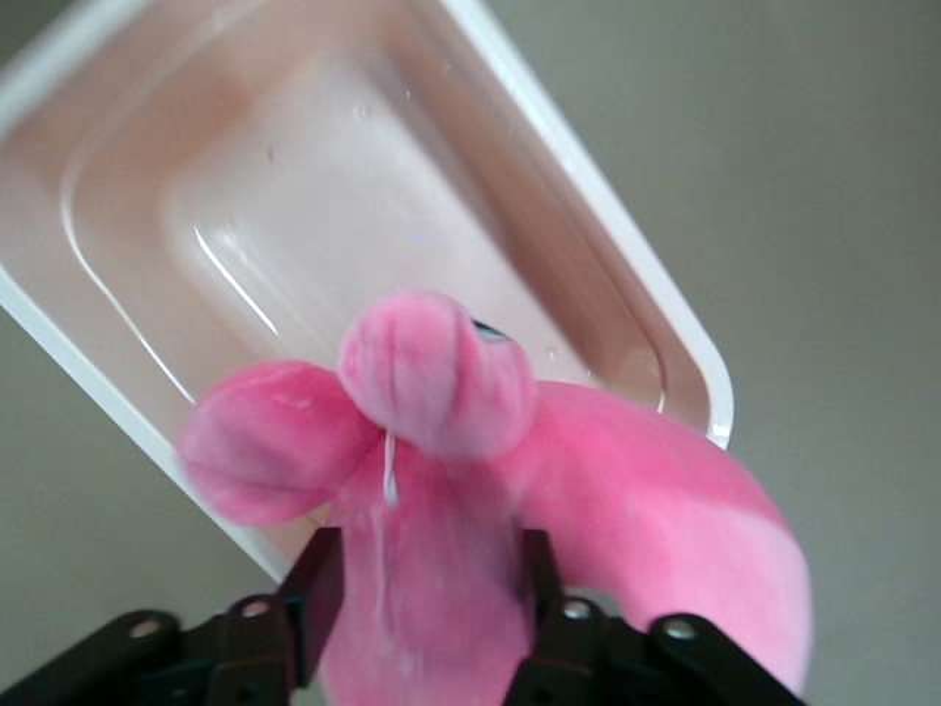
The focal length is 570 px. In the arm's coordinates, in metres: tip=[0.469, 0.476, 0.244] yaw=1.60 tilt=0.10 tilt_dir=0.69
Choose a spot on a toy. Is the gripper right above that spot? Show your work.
Toy: pixel (443, 487)
Spot straight below the gripper: (436, 562)
Error right in the image ≈ 0.003 m
Error up in the image ≈ 0.021 m
Image right, in the arm's axes = (cos(yaw), sin(yaw)) = (cos(1.60), sin(1.60)) = (-0.029, 1.000)
Image up, in the arm's axes = (-sin(yaw), cos(yaw)) = (-1.000, -0.029)
Move = error right × image right + error up × image up = 0.003 × (-0.029, 1.000) + 0.021 × (-1.000, -0.029) = (-0.021, 0.002) m
Goal = tip + move = (0.469, 0.476) + (-0.021, 0.002) = (0.448, 0.478) m
Length of the move = √((-0.021)² + 0.002²) = 0.021 m
Lined up (within 0.02 m)? 0.021 ≥ 0.02, so no
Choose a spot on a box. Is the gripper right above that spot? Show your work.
Box: pixel (178, 193)
Spot straight below the gripper: (436, 562)
Error right in the image ≈ -0.161 m
Error up in the image ≈ 0.125 m
Image right, in the arm's axes = (cos(yaw), sin(yaw)) = (cos(1.60), sin(1.60)) = (-0.029, 1.000)
Image up, in the arm's axes = (-sin(yaw), cos(yaw)) = (-1.000, -0.029)
Move = error right × image right + error up × image up = -0.161 × (-0.029, 1.000) + 0.125 × (-1.000, -0.029) = (-0.120, -0.165) m
Goal = tip + move = (0.469, 0.476) + (-0.120, -0.165) = (0.349, 0.311) m
Length of the move = √((-0.120)² + (-0.165)²) = 0.204 m
Lined up (within 0.02 m)? 0.204 ≥ 0.02, so no
